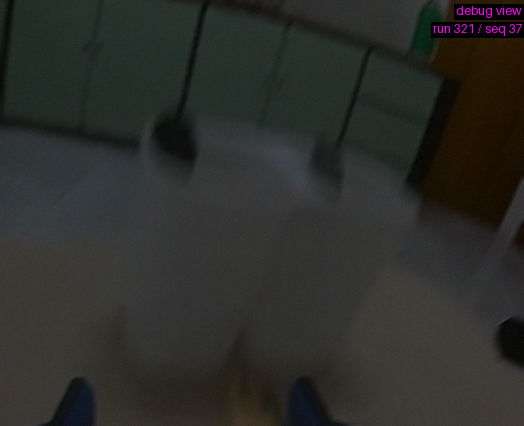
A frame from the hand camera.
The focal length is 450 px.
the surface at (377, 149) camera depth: 7 feet
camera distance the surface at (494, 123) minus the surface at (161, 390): 7 feet
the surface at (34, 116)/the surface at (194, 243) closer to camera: the surface at (194, 243)
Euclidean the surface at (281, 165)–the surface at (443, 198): 9 feet
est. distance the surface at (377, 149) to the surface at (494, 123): 4 feet
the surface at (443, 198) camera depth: 9 feet
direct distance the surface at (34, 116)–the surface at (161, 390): 7 feet
